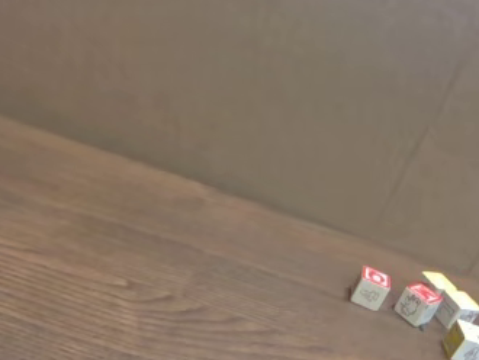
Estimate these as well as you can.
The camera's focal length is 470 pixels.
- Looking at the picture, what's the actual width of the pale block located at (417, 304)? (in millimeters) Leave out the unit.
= 37
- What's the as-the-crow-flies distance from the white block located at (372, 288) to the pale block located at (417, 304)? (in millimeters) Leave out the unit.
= 50
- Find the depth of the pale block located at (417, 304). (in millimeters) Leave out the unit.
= 476
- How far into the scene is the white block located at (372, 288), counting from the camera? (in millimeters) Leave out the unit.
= 472
